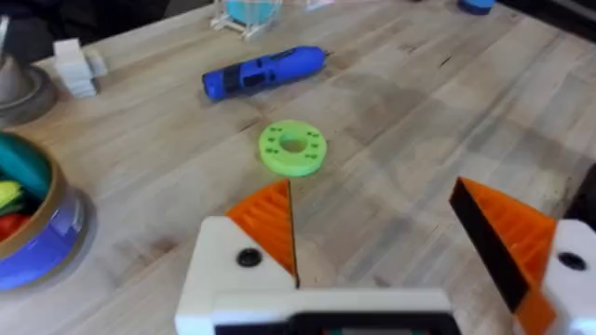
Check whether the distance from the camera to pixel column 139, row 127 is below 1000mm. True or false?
True
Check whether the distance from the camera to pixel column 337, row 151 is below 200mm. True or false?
False
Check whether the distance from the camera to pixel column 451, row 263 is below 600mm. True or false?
True
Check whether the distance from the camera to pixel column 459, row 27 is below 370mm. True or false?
False
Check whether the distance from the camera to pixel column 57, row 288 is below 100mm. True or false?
False
